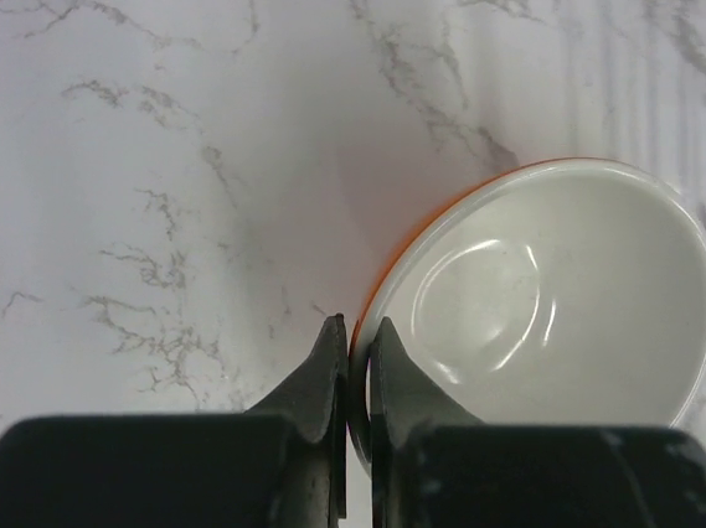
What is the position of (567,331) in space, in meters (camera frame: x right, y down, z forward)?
(0.074, 0.023, 0.165)

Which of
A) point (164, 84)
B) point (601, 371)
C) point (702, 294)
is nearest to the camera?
point (702, 294)

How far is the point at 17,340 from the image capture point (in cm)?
19.4

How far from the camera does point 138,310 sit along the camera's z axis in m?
0.20

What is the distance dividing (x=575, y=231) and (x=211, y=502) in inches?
5.59

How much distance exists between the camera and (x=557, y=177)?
122mm

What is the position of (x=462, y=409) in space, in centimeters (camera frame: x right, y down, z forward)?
(1.8, 2.4, 8.0)

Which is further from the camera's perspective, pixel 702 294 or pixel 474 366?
pixel 474 366

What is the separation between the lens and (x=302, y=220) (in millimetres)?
196

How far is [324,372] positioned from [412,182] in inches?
4.62

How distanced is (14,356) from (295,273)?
0.12 metres

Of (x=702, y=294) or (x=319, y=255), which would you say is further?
(x=319, y=255)

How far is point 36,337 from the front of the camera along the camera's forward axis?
0.638 feet

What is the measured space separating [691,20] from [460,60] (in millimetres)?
100

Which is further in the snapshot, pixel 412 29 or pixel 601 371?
pixel 412 29

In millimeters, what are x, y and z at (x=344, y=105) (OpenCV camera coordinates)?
(-3, -62, 191)

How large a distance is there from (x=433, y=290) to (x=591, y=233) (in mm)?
52

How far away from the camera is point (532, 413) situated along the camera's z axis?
0.544 feet

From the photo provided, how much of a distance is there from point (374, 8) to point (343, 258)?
0.322 feet

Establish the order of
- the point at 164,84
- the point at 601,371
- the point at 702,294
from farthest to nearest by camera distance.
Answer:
the point at 164,84 > the point at 601,371 > the point at 702,294

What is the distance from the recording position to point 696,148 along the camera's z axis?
205 mm

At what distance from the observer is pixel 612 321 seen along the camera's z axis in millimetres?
158

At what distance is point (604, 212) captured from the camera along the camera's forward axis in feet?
0.45
